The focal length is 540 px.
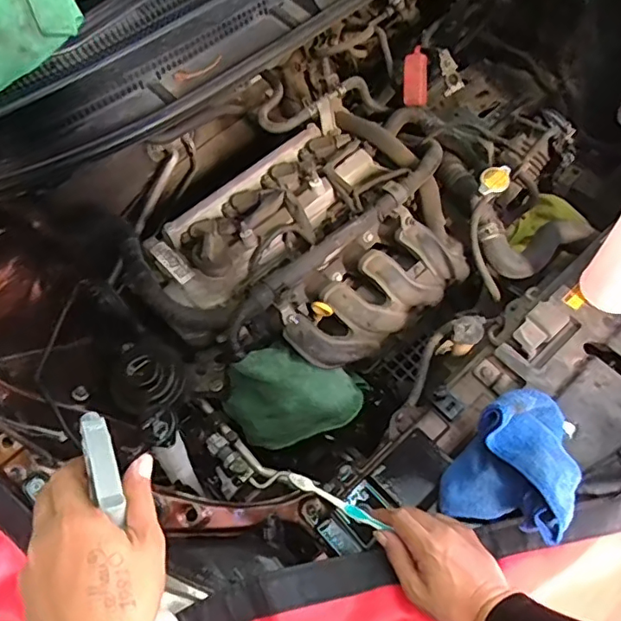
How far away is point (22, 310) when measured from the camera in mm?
727

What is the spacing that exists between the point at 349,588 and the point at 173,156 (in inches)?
30.06

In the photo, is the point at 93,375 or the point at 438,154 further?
the point at 438,154

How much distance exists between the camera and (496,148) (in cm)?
84.4

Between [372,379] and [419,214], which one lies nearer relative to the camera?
[419,214]

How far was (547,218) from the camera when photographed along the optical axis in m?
1.112

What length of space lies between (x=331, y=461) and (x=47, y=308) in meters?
0.581

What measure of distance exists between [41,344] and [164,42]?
436mm

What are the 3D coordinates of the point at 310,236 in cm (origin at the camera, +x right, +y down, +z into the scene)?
(0.1, -11.1, 81.8)

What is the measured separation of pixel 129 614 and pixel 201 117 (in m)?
0.804

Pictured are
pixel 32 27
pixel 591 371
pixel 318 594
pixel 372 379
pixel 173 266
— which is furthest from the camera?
pixel 372 379

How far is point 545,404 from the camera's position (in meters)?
0.628

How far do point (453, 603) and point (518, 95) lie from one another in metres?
0.964

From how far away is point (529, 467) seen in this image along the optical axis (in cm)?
56.2

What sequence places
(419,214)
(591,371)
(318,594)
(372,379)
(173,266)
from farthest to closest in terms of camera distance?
(372,379) → (419,214) → (173,266) → (591,371) → (318,594)

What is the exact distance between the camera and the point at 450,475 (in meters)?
0.643

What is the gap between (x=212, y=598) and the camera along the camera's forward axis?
55.3 centimetres

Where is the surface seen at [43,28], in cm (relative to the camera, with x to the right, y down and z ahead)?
(-31.6, -33.4, 64.6)

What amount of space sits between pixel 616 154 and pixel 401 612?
0.923 meters

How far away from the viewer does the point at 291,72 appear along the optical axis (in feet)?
3.574

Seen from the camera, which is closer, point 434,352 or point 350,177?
point 434,352

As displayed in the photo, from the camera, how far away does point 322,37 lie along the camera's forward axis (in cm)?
106.9

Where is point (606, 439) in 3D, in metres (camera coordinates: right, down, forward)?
(0.366, 0.160, 0.673)
